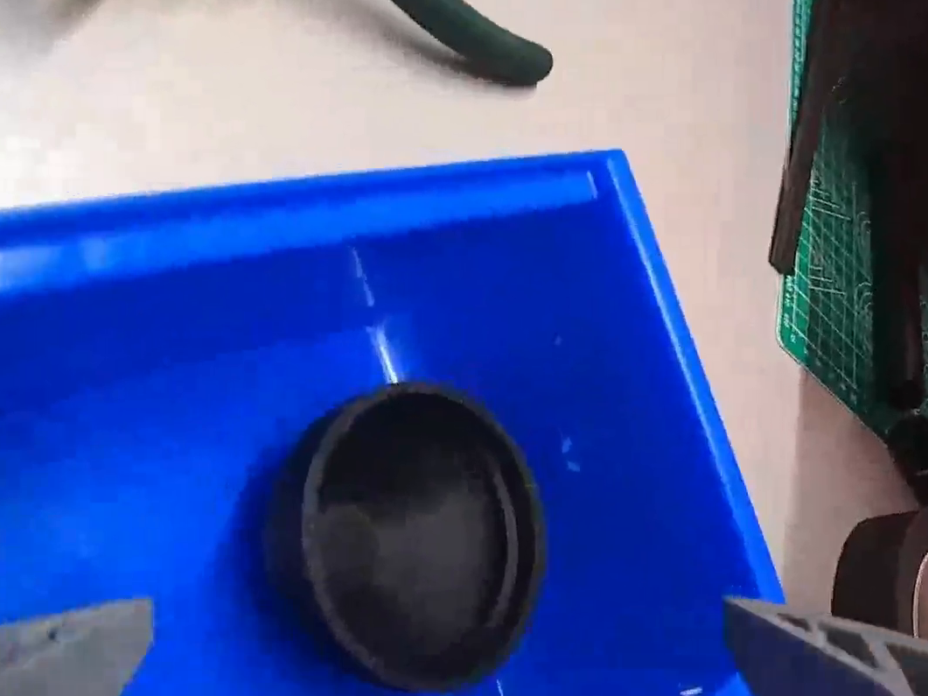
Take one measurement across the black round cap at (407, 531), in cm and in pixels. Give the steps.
Real size ~ 5.7 cm
Edges: (323, 415), (504, 664)
Size in pixels = sqrt((504 - 323)**2 + (664 - 415)**2) = 308 px
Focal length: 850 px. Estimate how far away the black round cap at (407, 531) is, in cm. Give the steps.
Distance from the camera = focal length * real size / size in pixels = 850 * 5.7 / 308 = 15.7 cm
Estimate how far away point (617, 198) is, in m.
0.152
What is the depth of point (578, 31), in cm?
29.8
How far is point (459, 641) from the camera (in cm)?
16.1
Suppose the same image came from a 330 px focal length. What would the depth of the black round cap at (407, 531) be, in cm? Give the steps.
Distance from the camera = focal length * real size / size in pixels = 330 * 5.7 / 308 = 6.1 cm
